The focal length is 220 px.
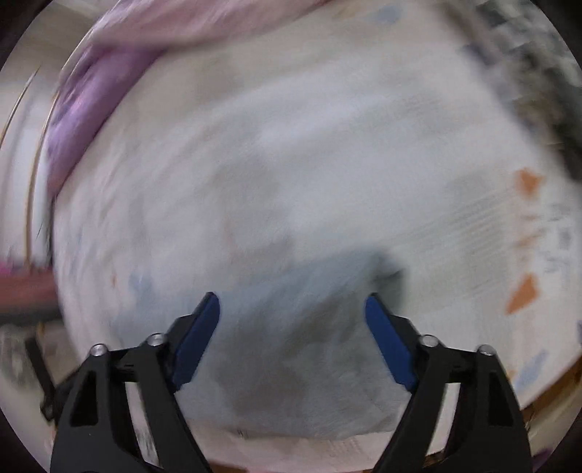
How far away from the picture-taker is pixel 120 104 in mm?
389

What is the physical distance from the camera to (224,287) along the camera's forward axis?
26.6 cm

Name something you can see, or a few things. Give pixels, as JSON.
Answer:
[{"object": "bedspread", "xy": [327, 146]}, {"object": "garment", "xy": [298, 346]}, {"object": "purple quilt", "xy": [84, 120]}]

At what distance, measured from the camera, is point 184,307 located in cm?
28.6

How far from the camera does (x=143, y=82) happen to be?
373 millimetres
